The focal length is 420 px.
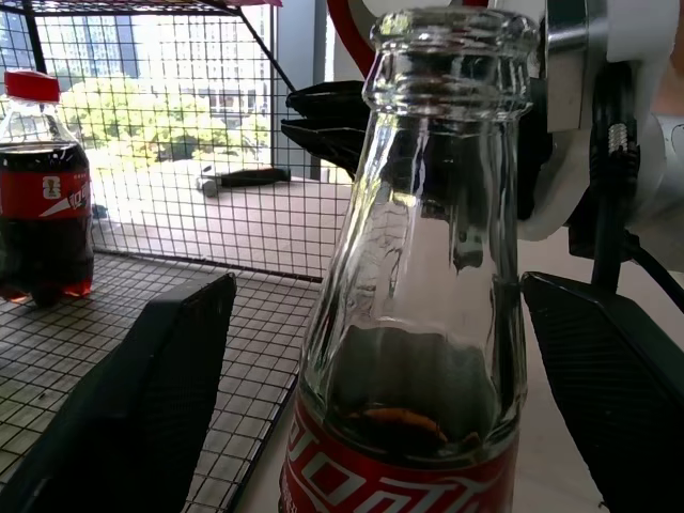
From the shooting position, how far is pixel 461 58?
0.075m

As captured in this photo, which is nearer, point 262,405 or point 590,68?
point 590,68

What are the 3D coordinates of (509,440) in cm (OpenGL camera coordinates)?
(3.3, -3.7, -8.3)

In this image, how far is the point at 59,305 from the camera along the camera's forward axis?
30.3 centimetres

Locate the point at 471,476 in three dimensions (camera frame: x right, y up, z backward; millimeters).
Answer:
(25, -42, -81)

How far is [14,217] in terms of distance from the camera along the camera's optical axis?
272 millimetres

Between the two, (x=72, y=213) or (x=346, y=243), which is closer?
(x=346, y=243)

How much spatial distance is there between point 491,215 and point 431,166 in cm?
1.5

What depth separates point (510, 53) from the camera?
0.078m

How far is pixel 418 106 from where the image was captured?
0.079m

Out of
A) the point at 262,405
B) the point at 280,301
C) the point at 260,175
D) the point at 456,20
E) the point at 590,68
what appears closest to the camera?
the point at 456,20

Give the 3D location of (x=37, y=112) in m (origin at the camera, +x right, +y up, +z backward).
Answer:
(-0.201, 0.096, -0.274)

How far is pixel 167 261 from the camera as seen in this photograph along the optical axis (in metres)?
0.379

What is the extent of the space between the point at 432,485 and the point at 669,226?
0.151 metres

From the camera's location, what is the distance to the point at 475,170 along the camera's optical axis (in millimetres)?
81

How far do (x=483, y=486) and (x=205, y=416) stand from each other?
0.056 m

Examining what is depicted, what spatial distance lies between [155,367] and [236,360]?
20.1 centimetres

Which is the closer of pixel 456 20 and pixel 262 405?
pixel 456 20

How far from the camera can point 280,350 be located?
26.3cm

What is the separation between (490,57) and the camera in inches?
3.02

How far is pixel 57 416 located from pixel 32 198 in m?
0.274

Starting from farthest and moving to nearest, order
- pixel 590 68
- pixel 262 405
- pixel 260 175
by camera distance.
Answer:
pixel 260 175 → pixel 262 405 → pixel 590 68

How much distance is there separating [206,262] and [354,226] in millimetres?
308
